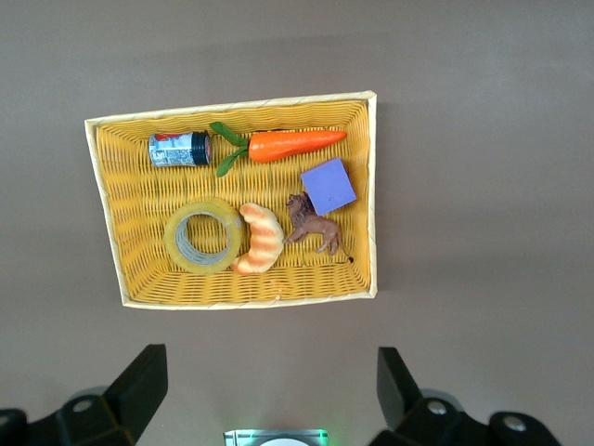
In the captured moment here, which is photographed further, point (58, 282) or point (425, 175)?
point (58, 282)

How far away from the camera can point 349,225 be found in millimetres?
556

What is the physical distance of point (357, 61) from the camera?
519mm

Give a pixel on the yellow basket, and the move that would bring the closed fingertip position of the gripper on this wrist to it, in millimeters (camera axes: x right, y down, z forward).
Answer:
[138, 186], offset (-241, -119, 396)

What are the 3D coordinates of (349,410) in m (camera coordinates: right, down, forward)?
(0.092, 0.340, 0.653)

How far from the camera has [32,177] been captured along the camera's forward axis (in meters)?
0.57

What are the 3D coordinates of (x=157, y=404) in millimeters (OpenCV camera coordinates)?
(-57, 72, 142)

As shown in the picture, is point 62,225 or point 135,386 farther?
point 62,225

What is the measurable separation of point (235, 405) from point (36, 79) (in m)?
0.63

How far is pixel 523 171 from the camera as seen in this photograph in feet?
1.80

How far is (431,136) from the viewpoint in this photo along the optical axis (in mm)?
540

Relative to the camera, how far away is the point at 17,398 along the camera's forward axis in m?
0.66

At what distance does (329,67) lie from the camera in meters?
0.52

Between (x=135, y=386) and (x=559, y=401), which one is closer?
(x=135, y=386)

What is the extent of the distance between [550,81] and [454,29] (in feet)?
0.53

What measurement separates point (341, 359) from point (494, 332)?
0.27 meters

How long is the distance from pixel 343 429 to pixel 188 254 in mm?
435

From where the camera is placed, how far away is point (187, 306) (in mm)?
547
